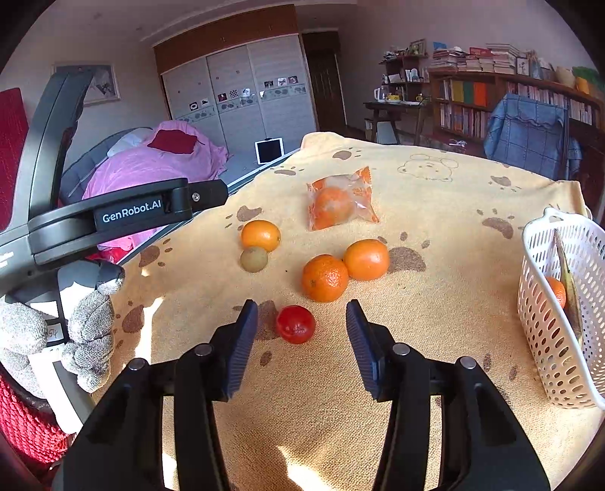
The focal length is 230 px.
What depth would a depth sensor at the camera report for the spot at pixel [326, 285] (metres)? Its depth is about 0.179 meters.
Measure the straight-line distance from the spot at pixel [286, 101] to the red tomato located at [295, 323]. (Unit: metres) About 3.868 meters, straight-line.
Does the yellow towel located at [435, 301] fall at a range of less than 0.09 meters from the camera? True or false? false
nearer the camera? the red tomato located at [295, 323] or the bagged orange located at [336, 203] The red tomato is closest.
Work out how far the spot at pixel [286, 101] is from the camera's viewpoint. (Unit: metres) 3.191 meters from the camera.
